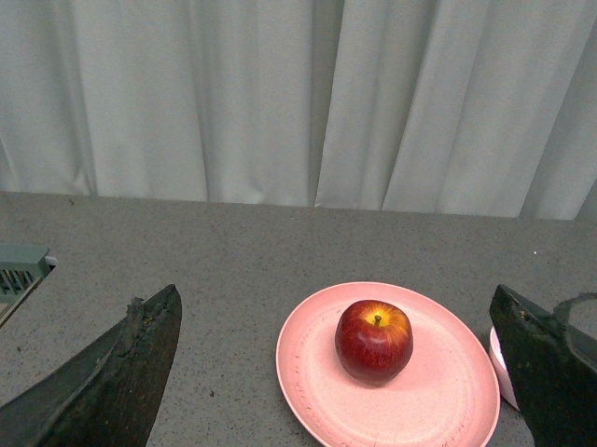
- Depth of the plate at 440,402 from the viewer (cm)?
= 37.7
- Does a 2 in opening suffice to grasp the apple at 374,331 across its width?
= No
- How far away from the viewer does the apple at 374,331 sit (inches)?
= 14.0
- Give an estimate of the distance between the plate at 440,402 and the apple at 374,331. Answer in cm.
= 11.0
